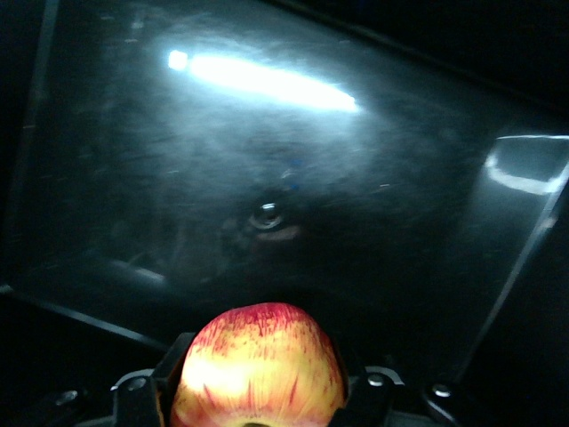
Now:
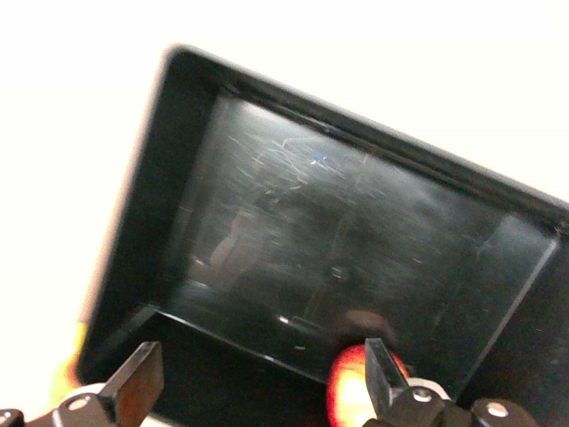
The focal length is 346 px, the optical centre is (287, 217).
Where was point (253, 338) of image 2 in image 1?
[145, 321]
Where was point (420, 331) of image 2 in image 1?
[390, 293]
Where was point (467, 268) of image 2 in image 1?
[453, 190]
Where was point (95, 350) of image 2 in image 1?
out of view
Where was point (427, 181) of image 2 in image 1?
[385, 55]
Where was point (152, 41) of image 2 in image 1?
out of view
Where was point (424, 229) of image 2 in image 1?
[386, 131]
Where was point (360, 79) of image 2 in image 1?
out of view
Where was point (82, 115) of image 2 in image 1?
out of view
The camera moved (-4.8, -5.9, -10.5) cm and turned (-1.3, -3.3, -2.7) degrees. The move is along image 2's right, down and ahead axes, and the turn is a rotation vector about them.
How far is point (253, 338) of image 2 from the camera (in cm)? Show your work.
Match in image 1: (145, 321)
Lens distortion: small
Without the rotation = (145, 321) rotated by (1.3, 3.3, 2.7) degrees = (164, 304)
Parallax in x = 164 - 253 = -89 px
Pixels from centre = 164 - 287 = -123 px
Depth = (focal length × move right - pixels from centre × move ahead) / parallax = (346 × (-4.8) - (-123) × (-10.5)) / (-89) = (-1660.8 - 1291.5) / (-89) = -2952.3 / (-89) = 33.2 cm
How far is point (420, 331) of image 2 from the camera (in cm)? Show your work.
Match in image 1: (390, 293)
Lens distortion: small
Without the rotation = (390, 293) rotated by (1.3, 3.3, 2.7) degrees = (408, 291)
Parallax in y = 291 - 331 = -40 px
Pixels from centre = 291 - 217 = 74 px
Depth = (focal length × move down - pixels from centre × move ahead) / parallax = (346 × (-5.9) - 74 × (-10.5)) / (-40) = (-2041.4 - (-777)) / (-40) = -1264.4 / (-40) = 31.6 cm
